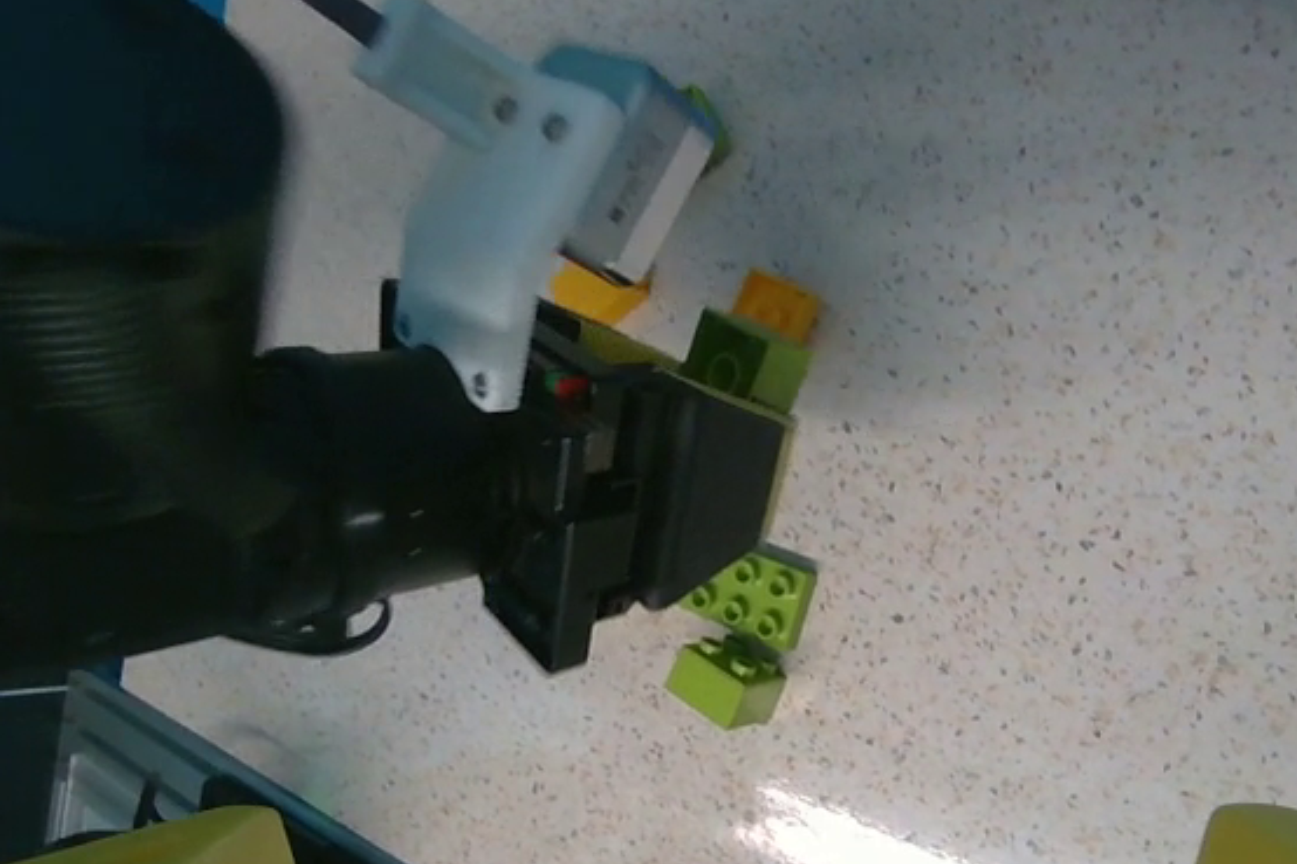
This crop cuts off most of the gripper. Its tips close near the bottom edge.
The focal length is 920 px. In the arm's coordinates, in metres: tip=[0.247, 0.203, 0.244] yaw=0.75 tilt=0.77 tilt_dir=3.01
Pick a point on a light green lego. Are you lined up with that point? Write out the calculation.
Light green lego: pixel (726, 682)
Going straight down, the gripper lands at: (1133, 681)
Offset right in the image ~ -0.133 m
Offset up in the image ~ -0.002 m
Image right, in the arm's axes = (cos(yaw), sin(yaw)) = (cos(0.75), sin(0.75)) = (0.732, 0.682)
Image up, in the arm's axes = (-sin(yaw), cos(yaw)) = (-0.682, 0.732)
Move = offset right * image right + offset up * image up = -0.133 * (0.732, 0.682) + (-0.002) * (-0.682, 0.732) = (-0.096, -0.092) m
Goal = tip + move = (0.247, 0.203) + (-0.096, -0.092) = (0.151, 0.111) m
Length of the move = sqrt((-0.096)**2 + (-0.092)**2) = 0.133 m
Lined up (within 0.02 m)? 0.133 >= 0.02, so no
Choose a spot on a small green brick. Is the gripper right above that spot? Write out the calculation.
Small green brick: pixel (736, 354)
Going straight down, the gripper lands at: (1133, 681)
Offset right in the image ~ -0.091 m
Offset up in the image ~ 0.100 m
Image right, in the arm's axes = (cos(yaw), sin(yaw)) = (cos(0.75), sin(0.75)) = (0.732, 0.682)
Image up, in the arm's axes = (-sin(yaw), cos(yaw)) = (-0.682, 0.732)
Move = offset right * image right + offset up * image up = -0.091 * (0.732, 0.682) + 0.100 * (-0.682, 0.732) = (-0.135, 0.011) m
Goal = tip + move = (0.247, 0.203) + (-0.135, 0.011) = (0.112, 0.214) m
Length of the move = sqrt((-0.135)**2 + 0.011**2) = 0.135 m
Lined up (within 0.02 m)? 0.135 >= 0.02, so no
